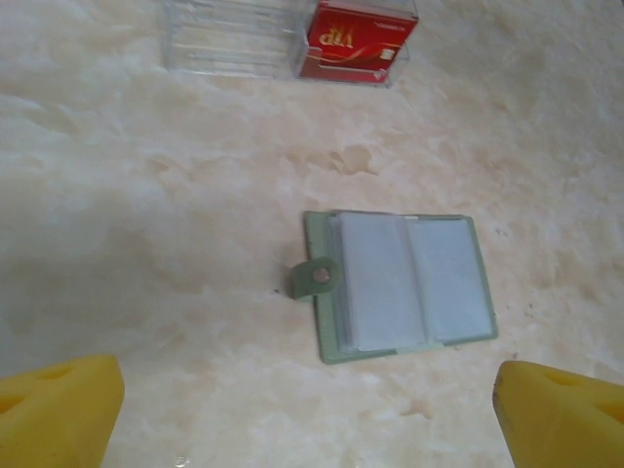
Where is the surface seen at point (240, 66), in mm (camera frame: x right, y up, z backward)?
(-50, 131, -293)

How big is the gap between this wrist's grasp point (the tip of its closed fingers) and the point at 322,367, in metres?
0.163

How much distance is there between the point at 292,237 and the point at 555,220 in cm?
29.3

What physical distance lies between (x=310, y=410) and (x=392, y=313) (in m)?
0.087

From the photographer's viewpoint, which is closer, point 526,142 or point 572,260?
point 572,260

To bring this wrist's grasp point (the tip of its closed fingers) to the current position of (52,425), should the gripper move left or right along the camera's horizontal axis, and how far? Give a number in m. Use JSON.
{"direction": "left", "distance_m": 0.047}

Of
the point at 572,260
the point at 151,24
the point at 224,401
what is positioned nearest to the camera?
the point at 224,401

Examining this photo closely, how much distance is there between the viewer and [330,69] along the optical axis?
12.29 inches

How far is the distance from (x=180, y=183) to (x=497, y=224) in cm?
28.2

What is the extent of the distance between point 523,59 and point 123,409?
0.537m

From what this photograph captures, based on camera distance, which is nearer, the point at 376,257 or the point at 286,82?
the point at 376,257

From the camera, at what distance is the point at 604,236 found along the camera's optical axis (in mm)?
417

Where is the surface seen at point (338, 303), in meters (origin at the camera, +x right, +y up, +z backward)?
(0.022, -0.045, -0.259)

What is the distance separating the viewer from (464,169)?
36.0cm

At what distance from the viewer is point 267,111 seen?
291 mm

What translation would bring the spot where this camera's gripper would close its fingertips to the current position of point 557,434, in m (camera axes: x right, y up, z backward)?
(0.047, -0.003, 0.022)

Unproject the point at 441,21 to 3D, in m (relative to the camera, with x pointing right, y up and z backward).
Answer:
(0.148, 0.235, -0.414)

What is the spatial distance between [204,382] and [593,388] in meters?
0.192

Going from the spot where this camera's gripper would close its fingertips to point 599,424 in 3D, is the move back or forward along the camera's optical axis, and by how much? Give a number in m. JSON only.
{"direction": "back", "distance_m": 0.031}

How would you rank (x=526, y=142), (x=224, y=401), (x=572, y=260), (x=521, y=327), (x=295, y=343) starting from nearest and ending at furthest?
(x=224, y=401) < (x=295, y=343) < (x=521, y=327) < (x=572, y=260) < (x=526, y=142)

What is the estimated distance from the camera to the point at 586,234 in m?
0.405

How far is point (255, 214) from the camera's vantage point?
26.2cm

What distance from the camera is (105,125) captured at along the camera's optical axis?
9.43 inches

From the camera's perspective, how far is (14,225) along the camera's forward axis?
20.4 centimetres

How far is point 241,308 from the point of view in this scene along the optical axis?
0.240 m

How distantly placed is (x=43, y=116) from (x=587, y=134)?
560 millimetres

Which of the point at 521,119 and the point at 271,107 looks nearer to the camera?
the point at 271,107
